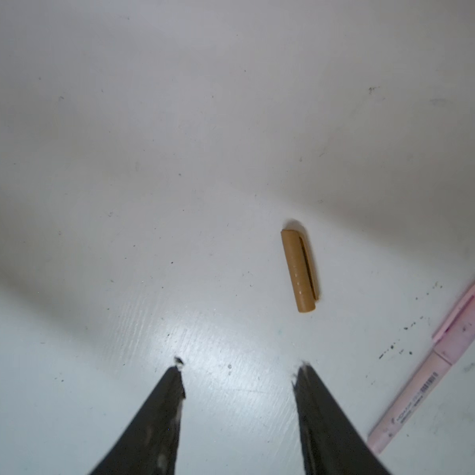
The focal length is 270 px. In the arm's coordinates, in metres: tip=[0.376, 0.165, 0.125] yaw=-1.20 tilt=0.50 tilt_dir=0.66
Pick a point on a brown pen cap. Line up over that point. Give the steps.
Brown pen cap: at (293, 243)
Spot straight below the gripper: (258, 301)
Gap right in the picture ≈ 0.027 m
Gap up in the picture ≈ 0.043 m
Picture right, in the arm's axes = (cos(yaw), sin(yaw)) = (cos(-1.20), sin(-1.20)) = (0.362, -0.932)
Picture up, in the arm's axes = (-sin(yaw), cos(yaw)) = (0.932, 0.362)
Move = gap right · picture right + gap up · picture up = 0.027 · (0.362, -0.932) + 0.043 · (0.932, 0.362) = (0.050, -0.010) m
Target = tip + move = (0.376, 0.165) + (0.050, -0.010) = (0.426, 0.155) m
Distance to move = √(0.050² + (-0.010)²) = 0.051 m
Lined up before moving (within 0.02 m)? 0.051 ≥ 0.02, so no
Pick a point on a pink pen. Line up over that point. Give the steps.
Pink pen: at (473, 312)
Spot straight below the gripper: (258, 301)
Gap right in the picture ≈ 0.141 m
Gap up in the picture ≈ 0.000 m
Picture right, in the arm's axes = (cos(yaw), sin(yaw)) = (cos(-1.20), sin(-1.20)) = (0.362, -0.932)
Picture up, in the arm's axes = (-sin(yaw), cos(yaw)) = (0.932, 0.362)
Move = gap right · picture right + gap up · picture up = 0.141 · (0.362, -0.932) + 0.000 · (0.932, 0.362) = (0.051, -0.131) m
Target = tip + move = (0.376, 0.165) + (0.051, -0.131) = (0.427, 0.034) m
Distance to move = √(0.051² + (-0.131)²) = 0.141 m
Lined up before moving (within 0.02 m)? 0.141 ≥ 0.02, so no
